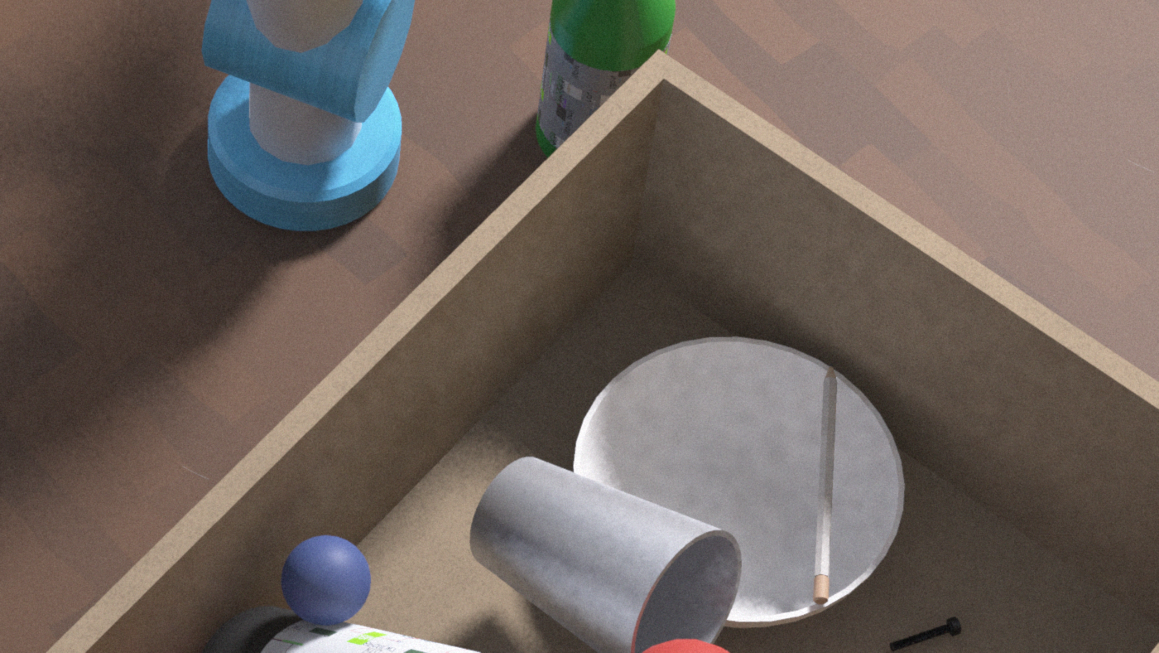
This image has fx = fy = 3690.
Q1. the depth at the bowl at [752, 464], in feet?
A1. 6 ft

Q2. What's the straight distance from the point at [454, 200] over to the point at [919, 80], in feet?
A2. 1 ft

Q3. Straight-line distance, the ball at [325, 580] to the bowl at [752, 464], in feet?
A3. 1 ft

Q4. What's the range from the camera to the cup at [605, 558], in feet?
A4. 6 ft

Q5. How far is the ball at [325, 580] from me, looking through this camera, in feet?
A5. 6 ft

Q6. How far into the scene is the point at [483, 469], counting from the camera, in feet?
A6. 6 ft

